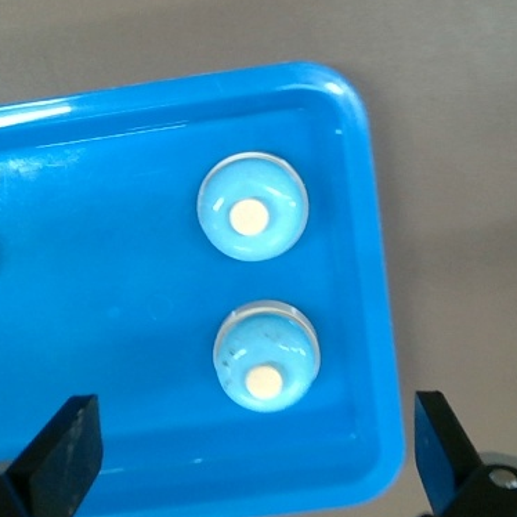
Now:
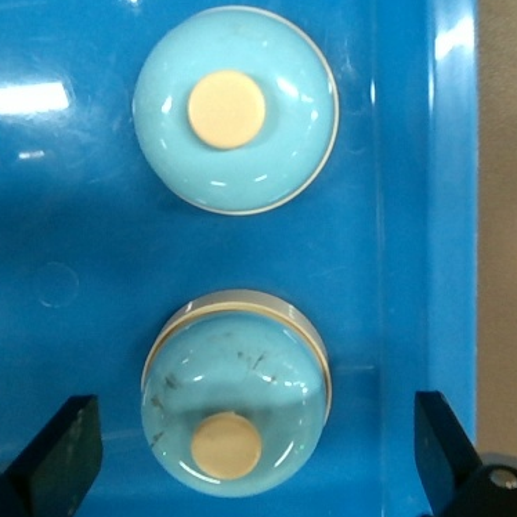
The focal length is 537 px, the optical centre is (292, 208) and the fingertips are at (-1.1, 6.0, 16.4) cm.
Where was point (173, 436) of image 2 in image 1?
[236, 380]
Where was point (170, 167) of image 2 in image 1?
[223, 244]
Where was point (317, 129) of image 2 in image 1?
[297, 213]
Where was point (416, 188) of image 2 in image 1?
[351, 245]
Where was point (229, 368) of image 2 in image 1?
[262, 343]
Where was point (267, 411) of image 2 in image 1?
[284, 363]
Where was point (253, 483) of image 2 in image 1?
[280, 401]
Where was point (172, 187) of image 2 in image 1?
[224, 252]
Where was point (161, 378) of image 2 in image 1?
[226, 350]
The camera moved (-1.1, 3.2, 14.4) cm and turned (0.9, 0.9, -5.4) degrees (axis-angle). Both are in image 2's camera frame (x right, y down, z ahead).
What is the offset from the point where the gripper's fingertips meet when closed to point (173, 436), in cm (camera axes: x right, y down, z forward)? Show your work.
Same point in image 1: (236, 380)
Lens distortion: small
Without the rotation = (236, 380) rotated by (-0.9, -0.9, 5.4) degrees = (211, 383)
Parallax in y = 383 - 436 = -53 px
Pixels from centre = 383 - 208 = 175 px
Depth = (focal length * move down - pixels from centre * move ahead) / parallax = (537 * 3.2 - 175 * 14.4) / (-53) = (1718.4 - 2520) / (-53) = -801.6 / (-53) = 15.1 cm
Right of the camera = (x - centre x) * depth / focal length = (173 - 292) * 15.1 / 537 = -3.3 cm
Down from the camera = (y - centre y) * depth / focal length = (436 - 208) * 15.1 / 537 = 6.4 cm
From the fingertips = (right, down, depth) - fingertips = (-3.3, 6.4, 15.1) - (-1.1, 6.0, 16.4) = (-2.2, 0.4, -1.3) cm
Would closing now pinch that exact spot? maybe
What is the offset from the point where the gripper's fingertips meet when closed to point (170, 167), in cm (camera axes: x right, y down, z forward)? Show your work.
Same point in image 1: (223, 244)
Lens distortion: small
Without the rotation = (223, 244) rotated by (-0.9, -0.9, 5.4) degrees = (211, 245)
Parallax in y = 245 - 167 = 78 px
Pixels from centre = 245 - 208 = 37 px
Depth = (focal length * move down - pixels from centre * move ahead) / parallax = (537 * 3.2 - 37 * 14.4) / 78 = (1718.4 - 532.8) / 78 = 1185.6 / 78 = 15.2 cm
Right of the camera = (x - centre x) * depth / focal length = (170 - 292) * 15.2 / 537 = -3.5 cm
Down from the camera = (y - centre y) * depth / focal length = (167 - 208) * 15.2 / 537 = -1.2 cm
From the fingertips = (right, down, depth) - fingertips = (-3.5, -1.2, 15.2) - (-1.1, 6.0, 16.4) = (-2.4, -7.2, -1.2) cm
Would closing now pinch that exact spot? no
